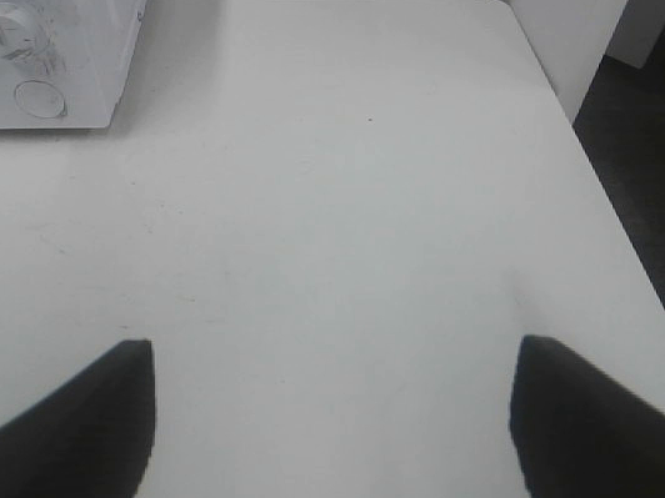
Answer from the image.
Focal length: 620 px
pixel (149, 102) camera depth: 56 cm
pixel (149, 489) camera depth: 35 cm
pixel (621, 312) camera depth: 44 cm
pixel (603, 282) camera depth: 45 cm
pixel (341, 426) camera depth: 37 cm
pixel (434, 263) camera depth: 45 cm
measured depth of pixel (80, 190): 49 cm
